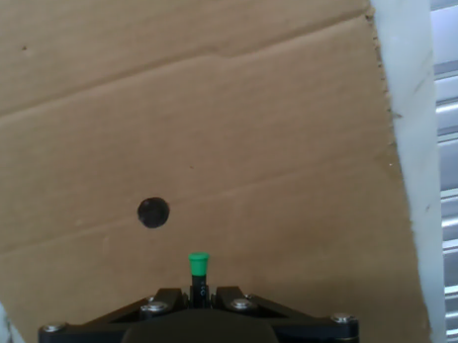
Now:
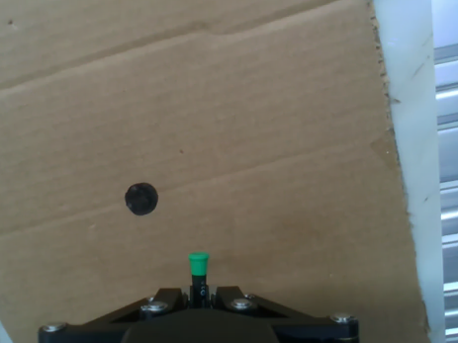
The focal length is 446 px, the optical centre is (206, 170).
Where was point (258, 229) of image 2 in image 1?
[266, 239]
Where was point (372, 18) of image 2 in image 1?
[374, 38]
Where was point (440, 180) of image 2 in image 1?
[441, 189]
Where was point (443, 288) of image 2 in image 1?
[444, 291]
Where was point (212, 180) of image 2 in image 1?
[221, 194]
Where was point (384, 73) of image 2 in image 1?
[386, 90]
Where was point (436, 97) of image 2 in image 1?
[437, 111]
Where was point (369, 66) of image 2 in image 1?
[372, 84]
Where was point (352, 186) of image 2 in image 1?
[357, 197]
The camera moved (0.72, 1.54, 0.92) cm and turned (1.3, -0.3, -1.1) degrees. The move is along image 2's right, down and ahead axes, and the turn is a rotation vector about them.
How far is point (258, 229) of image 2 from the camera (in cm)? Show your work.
Match in image 1: (266, 239)
Lens distortion: small
With the camera's turn undone = (266, 239) rotated by (-1.3, 0.3, 1.1) degrees = (267, 251)
Shift in y = 251 - 229 = 22 px
Pixels from centre = 251 - 170 = 81 px
Depth = (focal length * move down - pixels from centre * move ahead) / shift = (446 * 1.54 - 81 * 0.92) / 22 = (686.84 - 74.52) / 22 = 612.32 / 22 = 27.8 cm
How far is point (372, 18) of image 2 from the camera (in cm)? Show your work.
Match in image 1: (374, 38)
Lens distortion: small
With the camera's turn undone = (374, 38) rotated by (-1.3, 0.3, 1.1) degrees = (378, 52)
Shift in y = 52 - 18 = 34 px
Pixels from centre = 52 - 170 = -118 px
Depth = (focal length * move down - pixels from centre * move ahead) / shift = (446 * 1.54 - (-118) * 0.92) / 34 = (686.84 - (-108.56)) / 34 = 795.4 / 34 = 23.4 cm
